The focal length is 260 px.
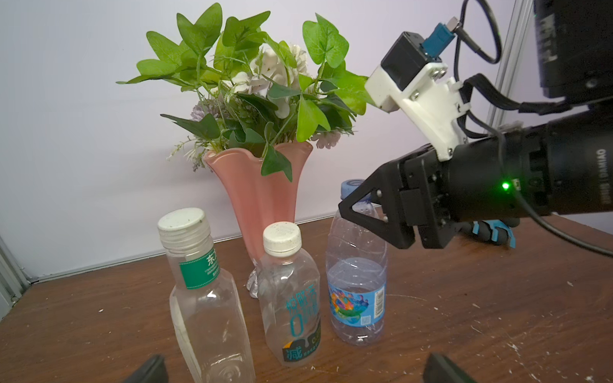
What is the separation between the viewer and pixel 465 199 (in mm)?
187

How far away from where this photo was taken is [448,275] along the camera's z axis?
1.461 ft

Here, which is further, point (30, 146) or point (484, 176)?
point (30, 146)

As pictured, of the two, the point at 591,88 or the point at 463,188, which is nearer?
the point at 591,88

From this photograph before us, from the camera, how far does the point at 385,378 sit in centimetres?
28.7

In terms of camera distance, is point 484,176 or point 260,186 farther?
point 260,186

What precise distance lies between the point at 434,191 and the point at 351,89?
0.135 meters

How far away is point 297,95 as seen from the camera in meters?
0.260

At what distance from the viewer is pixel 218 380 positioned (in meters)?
0.251

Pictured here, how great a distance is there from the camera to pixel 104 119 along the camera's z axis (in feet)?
1.539

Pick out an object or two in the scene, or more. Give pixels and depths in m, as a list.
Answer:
- pink vase (262,196): 0.336 m
- table (480,342): 0.328 m
- bottles (214,322): 0.227 m

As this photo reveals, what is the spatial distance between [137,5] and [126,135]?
0.672 feet

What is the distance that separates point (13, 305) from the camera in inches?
16.99

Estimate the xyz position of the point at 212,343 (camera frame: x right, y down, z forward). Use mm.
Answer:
(-92, 139, 235)

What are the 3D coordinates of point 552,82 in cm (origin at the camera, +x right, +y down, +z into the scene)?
(13.1, -5.4, 15.2)

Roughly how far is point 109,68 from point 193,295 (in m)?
0.445

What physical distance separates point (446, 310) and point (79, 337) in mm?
538

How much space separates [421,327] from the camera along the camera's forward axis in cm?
35.0
